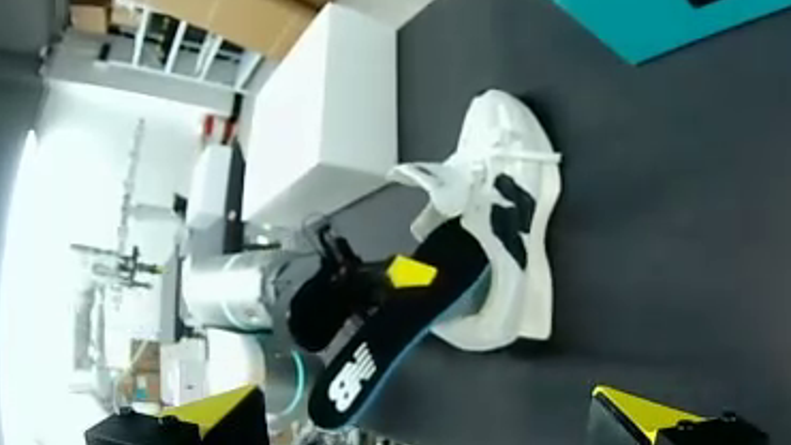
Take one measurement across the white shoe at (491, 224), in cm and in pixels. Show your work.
Actual span ~ 24.2 cm
Edge pixels: (462, 125), (524, 337)
Span in pixels = sqrt((524 - 462)**2 + (337 - 125)**2) = 221 px
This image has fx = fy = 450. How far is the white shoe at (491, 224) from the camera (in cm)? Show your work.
Distance from the camera = focal length * actual span / span in pixels = 450 * 24.2 / 221 = 49.3 cm
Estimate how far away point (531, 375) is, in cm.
46.3
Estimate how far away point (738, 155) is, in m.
0.32
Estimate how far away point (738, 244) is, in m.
0.31
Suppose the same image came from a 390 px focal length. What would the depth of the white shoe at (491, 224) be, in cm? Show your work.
Distance from the camera = focal length * actual span / span in pixels = 390 * 24.2 / 221 = 42.7 cm
